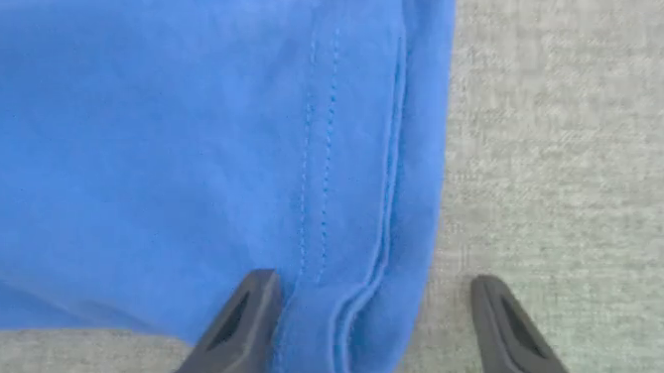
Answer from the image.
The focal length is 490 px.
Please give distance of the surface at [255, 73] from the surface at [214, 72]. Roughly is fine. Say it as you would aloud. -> One centimetre.
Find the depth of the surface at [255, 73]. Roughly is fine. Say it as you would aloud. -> Eleven centimetres.
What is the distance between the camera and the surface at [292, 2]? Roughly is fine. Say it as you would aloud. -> Eleven centimetres.
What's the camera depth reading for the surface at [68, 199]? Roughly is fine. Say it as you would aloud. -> Eleven centimetres.
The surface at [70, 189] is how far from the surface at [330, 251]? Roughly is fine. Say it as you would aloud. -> Six centimetres.
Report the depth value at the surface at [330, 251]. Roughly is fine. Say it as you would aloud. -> Ten centimetres.
